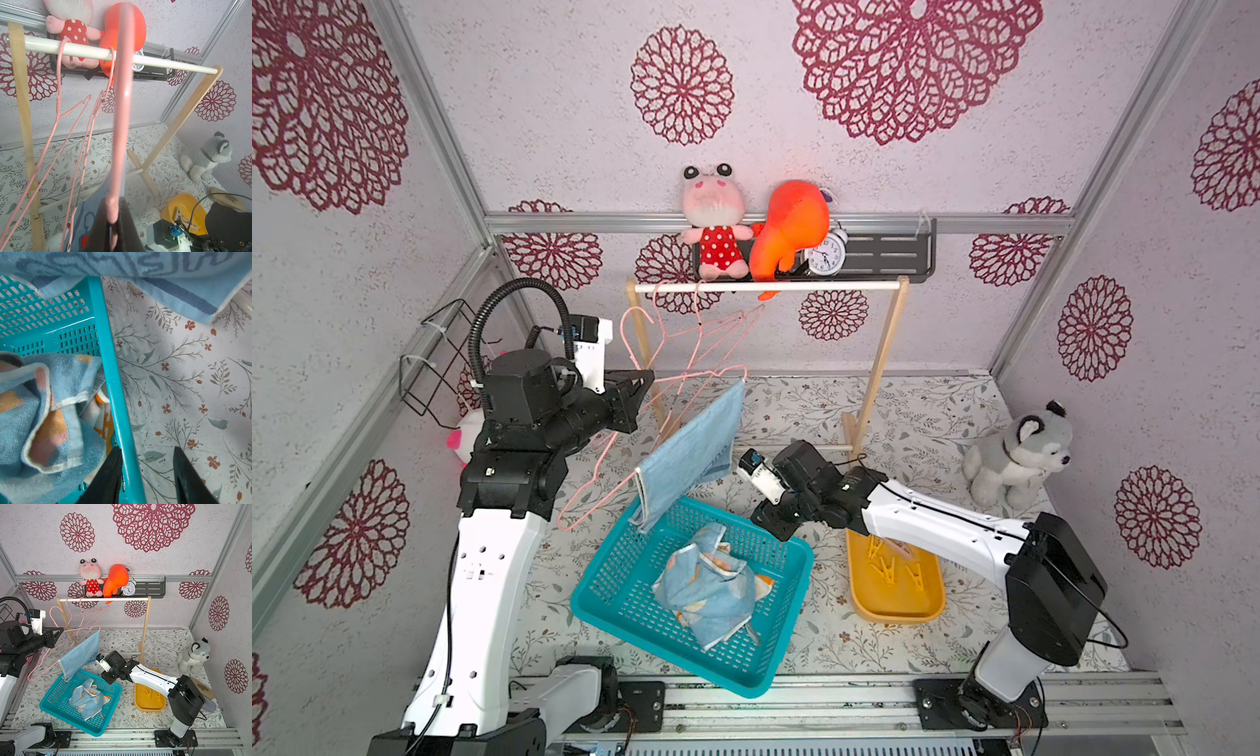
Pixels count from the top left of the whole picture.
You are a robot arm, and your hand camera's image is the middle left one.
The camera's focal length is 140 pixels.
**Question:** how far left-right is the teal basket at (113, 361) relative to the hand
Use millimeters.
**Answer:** I'd say 31 millimeters to the left.

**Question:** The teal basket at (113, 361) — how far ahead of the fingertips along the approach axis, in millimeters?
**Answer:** 53 millimeters along the approach axis.

